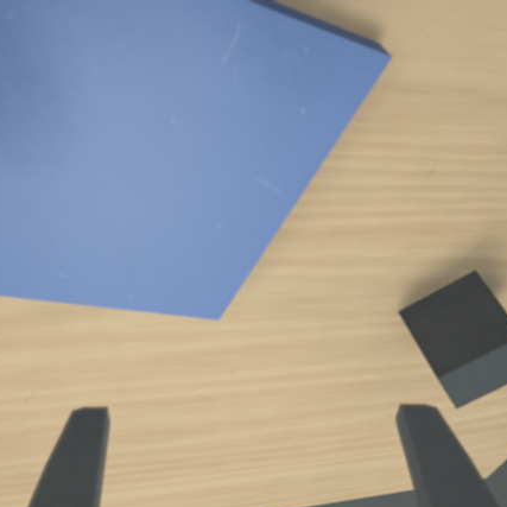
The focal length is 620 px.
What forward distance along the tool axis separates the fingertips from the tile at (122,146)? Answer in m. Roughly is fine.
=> 0.06 m.
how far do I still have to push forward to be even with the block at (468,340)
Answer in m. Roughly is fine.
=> 0.08 m.
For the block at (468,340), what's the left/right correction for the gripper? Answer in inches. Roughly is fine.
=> Right by 4 in.
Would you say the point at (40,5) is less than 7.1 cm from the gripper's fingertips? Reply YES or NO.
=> NO.
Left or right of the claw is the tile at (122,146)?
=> Left.
